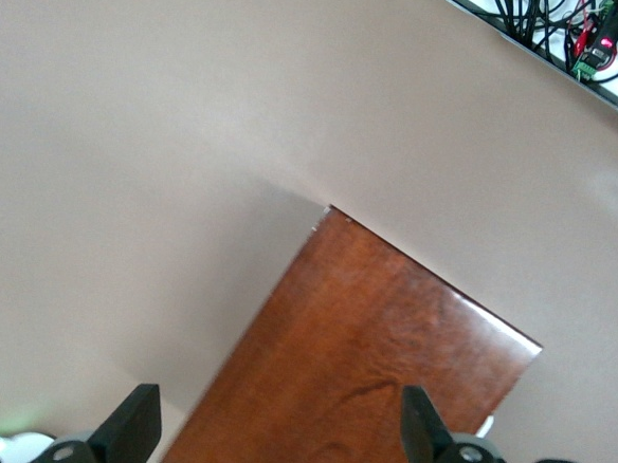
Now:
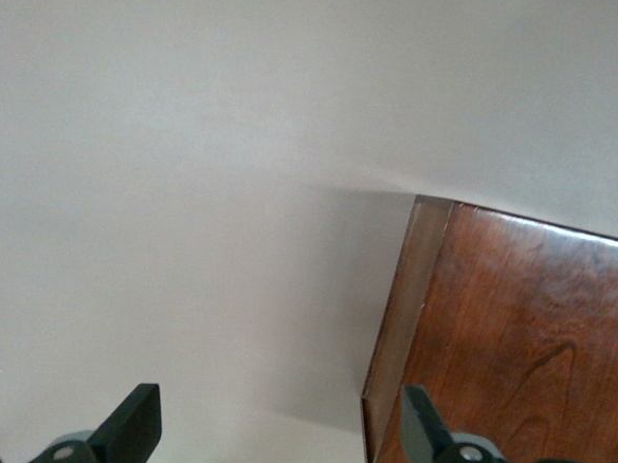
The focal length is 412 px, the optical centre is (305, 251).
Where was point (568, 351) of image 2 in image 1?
[390, 389]
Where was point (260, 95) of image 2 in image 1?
[227, 70]
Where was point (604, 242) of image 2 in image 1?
[453, 295]
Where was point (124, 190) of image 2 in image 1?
[70, 109]
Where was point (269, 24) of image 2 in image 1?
[258, 10]
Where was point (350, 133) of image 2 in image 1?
[295, 134]
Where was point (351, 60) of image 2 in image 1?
[319, 69]
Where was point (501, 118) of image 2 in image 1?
[434, 171]
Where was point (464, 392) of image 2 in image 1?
[280, 395]
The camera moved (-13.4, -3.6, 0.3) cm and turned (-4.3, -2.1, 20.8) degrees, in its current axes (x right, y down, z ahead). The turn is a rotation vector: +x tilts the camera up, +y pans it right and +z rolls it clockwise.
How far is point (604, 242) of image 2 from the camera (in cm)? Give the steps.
In image 1: (453, 295)
Lens distortion: small
Corrected for the turn = (453, 295) rotated by (4.3, 2.1, -20.8) degrees = (470, 206)
Shift in x = 470 − 604 = -134 px
Pixels from centre = 470 − 305 = 165 px
Depth = (focal length × move right − pixels from centre × move ahead) ÷ shift = (412 × (-13.4) − 165 × 0.3) ÷ (-134) = (-5520.8 − 49.5) ÷ (-134) = -5570.3 ÷ (-134) = 41.6 cm
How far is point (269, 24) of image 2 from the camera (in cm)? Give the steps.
In image 1: (258, 10)
Lens distortion: small
Corrected for the turn = (258, 10) rotated by (4.3, 2.1, -20.8) degrees = (180, 1)
Shift in x = 180 − 269 = -89 px
Pixels from centre = 180 − 305 = -125 px
Depth = (focal length × move right − pixels from centre × move ahead) ÷ shift = (412 × (-13.4) − (-125) × 0.3) ÷ (-89) = (-5520.8 − (-37.5)) ÷ (-89) = -5483.3 ÷ (-89) = 61.6 cm
